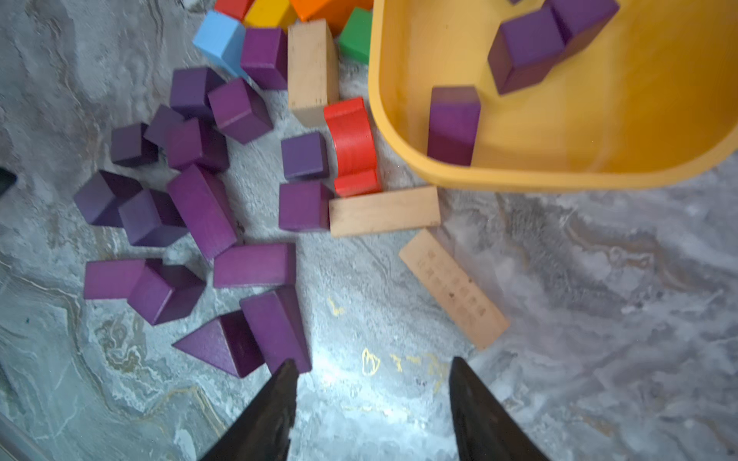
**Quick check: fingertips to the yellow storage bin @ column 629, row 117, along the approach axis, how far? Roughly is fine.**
0.11m forward.

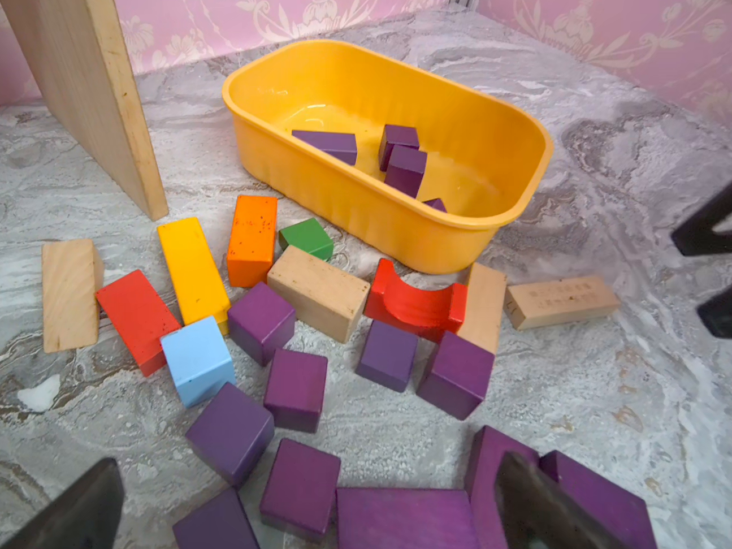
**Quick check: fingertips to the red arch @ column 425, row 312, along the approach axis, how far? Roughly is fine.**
0.14m forward.

